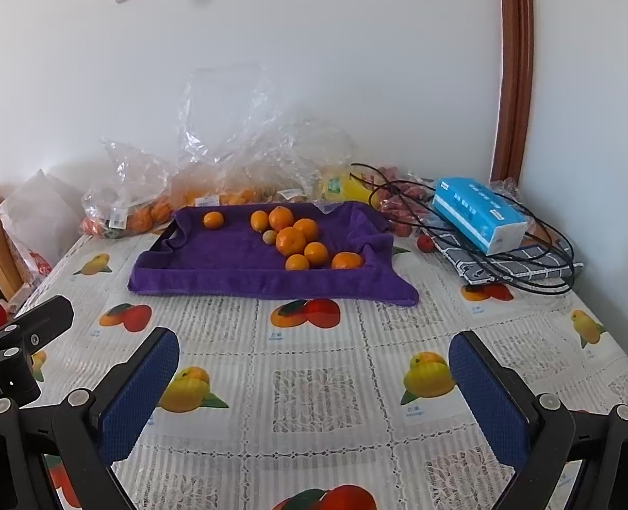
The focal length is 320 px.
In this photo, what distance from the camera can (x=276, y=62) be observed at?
53.1cm

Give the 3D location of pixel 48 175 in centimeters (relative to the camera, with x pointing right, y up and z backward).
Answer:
(-71.2, 20.3, -61.1)

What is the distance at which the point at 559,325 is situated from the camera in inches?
12.31

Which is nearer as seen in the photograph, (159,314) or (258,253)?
(159,314)

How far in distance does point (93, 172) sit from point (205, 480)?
73.2 centimetres

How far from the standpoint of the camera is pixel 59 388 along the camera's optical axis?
25.7 centimetres

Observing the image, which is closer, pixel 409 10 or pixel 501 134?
pixel 409 10

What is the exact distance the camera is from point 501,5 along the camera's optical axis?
439 mm

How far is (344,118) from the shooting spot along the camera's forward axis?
605mm

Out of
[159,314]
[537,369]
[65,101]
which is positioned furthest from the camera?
[65,101]

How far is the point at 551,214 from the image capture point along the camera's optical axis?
0.52 meters

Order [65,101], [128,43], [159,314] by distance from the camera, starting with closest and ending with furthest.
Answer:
[159,314] → [128,43] → [65,101]

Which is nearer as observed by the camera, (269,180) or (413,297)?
(413,297)

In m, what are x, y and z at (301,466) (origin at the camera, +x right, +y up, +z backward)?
(-0.010, -0.172, -0.217)

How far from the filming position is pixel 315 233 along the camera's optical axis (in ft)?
1.64

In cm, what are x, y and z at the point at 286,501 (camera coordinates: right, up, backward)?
(-2.1, -19.1, -19.1)

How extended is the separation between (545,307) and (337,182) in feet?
1.36

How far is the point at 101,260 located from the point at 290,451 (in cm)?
46.7

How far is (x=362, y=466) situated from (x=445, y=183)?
17.54 inches

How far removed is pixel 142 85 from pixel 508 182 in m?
0.82

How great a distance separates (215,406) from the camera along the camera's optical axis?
265mm

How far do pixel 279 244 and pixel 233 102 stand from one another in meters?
0.26

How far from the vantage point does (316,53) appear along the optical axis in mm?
524
